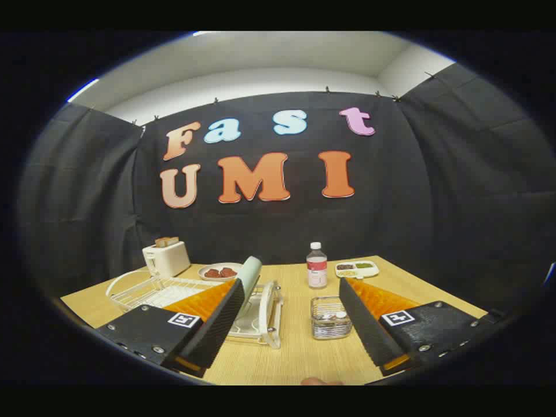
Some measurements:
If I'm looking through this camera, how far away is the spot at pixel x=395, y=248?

76.1 cm

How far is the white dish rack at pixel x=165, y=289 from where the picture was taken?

48.5 cm

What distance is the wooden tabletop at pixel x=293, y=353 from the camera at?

22.7 cm

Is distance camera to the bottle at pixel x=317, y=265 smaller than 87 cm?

yes

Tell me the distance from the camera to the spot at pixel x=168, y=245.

66.8 cm

